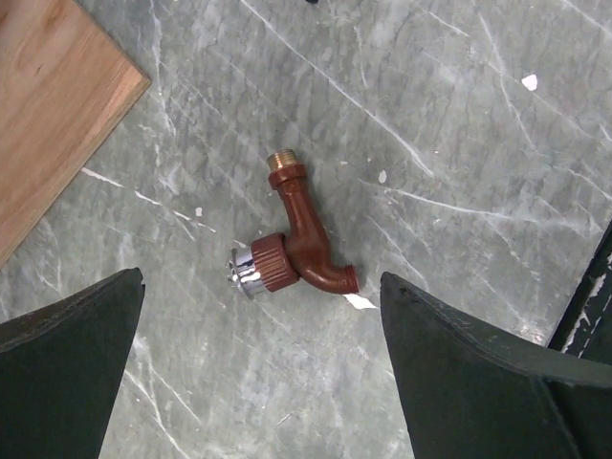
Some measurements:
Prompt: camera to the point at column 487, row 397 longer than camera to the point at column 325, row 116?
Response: nope

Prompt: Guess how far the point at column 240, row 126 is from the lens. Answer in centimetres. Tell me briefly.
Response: Around 31.6 centimeters.

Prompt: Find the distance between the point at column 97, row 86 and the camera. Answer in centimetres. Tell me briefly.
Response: Somewhere near 33.5 centimeters.

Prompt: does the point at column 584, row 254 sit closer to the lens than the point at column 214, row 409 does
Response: yep

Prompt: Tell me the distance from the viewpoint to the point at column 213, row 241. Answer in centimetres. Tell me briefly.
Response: Looks like 31.8 centimeters.

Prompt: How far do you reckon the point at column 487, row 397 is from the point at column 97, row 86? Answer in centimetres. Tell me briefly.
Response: Around 36.5 centimeters.

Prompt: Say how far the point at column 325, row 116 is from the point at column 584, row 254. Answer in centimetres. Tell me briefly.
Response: Around 18.6 centimeters.

